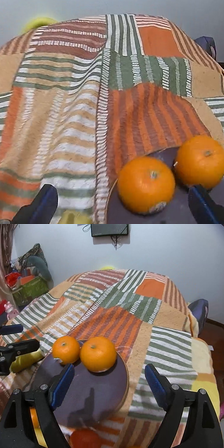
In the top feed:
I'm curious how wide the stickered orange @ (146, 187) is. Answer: 6.3 centimetres
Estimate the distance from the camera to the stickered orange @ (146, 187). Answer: 17.6 centimetres
